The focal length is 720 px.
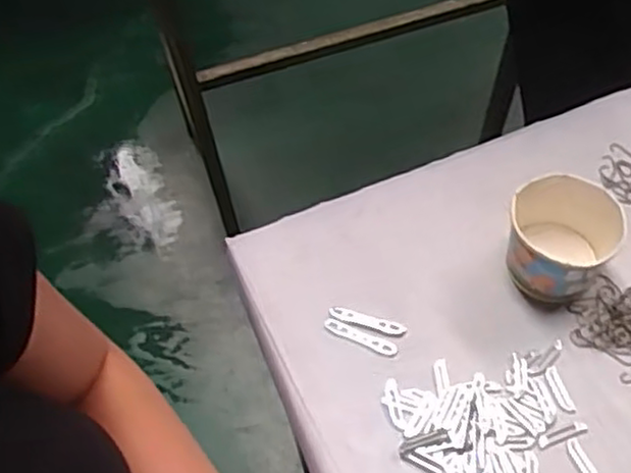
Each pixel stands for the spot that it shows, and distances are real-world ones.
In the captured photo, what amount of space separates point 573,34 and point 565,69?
72mm

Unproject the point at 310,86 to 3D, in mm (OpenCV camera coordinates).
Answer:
(-13, -381, 1816)

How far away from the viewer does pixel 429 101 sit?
177.1 cm

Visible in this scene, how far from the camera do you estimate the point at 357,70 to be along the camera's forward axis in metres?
1.779

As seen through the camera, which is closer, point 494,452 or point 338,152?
point 494,452

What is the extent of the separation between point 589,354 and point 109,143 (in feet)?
5.217

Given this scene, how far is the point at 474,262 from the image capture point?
0.657 m

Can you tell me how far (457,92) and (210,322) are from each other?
0.808 metres

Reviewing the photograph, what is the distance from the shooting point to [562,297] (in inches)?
24.13

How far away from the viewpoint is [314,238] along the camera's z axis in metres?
0.694

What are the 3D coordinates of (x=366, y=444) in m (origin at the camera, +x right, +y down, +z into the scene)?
(0.041, 0.169, 0.581)

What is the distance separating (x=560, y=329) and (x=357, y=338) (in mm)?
175

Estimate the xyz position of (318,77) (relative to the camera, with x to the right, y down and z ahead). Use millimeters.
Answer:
(8, -398, 1802)

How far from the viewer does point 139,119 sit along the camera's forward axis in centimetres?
191.5

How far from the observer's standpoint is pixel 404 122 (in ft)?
5.930

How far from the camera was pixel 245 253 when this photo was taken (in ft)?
2.254

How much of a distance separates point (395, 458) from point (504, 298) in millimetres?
174

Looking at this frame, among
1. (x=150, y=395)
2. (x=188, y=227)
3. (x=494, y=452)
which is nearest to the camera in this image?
(x=150, y=395)

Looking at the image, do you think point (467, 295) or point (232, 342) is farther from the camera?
point (232, 342)

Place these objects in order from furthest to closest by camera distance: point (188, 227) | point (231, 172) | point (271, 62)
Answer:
1. point (231, 172)
2. point (188, 227)
3. point (271, 62)

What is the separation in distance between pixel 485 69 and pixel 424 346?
1248 mm

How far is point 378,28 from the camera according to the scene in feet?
5.110

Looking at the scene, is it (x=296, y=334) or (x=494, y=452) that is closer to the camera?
(x=494, y=452)
